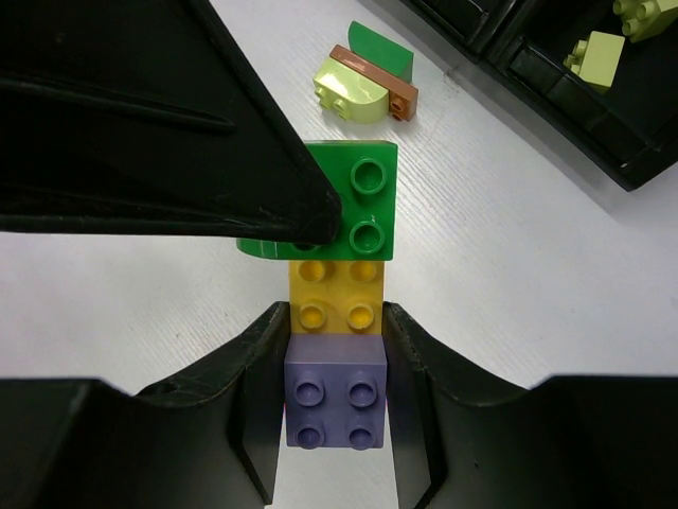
Input: Distance from the point at (577, 145) to the yellow brick at (336, 302)? In m, please. A rough figure will do.
Output: 0.20
Input: What's the camera depth reading for the point at (346, 471)? In m, please. A rough figure will do.
Output: 0.27
Input: what is distance of the lilac brick at (334, 403) to the camera
In m, please. A rough figure will do.
Output: 0.13
Input: What's the range from the camera to the point at (647, 335)? In m, please. A rough figure will do.
Output: 0.25
Input: which is nearer, the yellow brick at (336, 302) or the point at (505, 322)
Output: yellow brick at (336, 302)
Input: Estimate the distance between the camera and the green brick at (355, 207). In m, please. A rough figure will do.
Output: 0.12
Input: Please tell me the depth of the point at (52, 476) as seen from the camera. In m, please. A rough figure will do.
Output: 0.03
Input: How much distance separates the camera from the point at (504, 164)? In m, please. A rough figure will do.
Output: 0.28
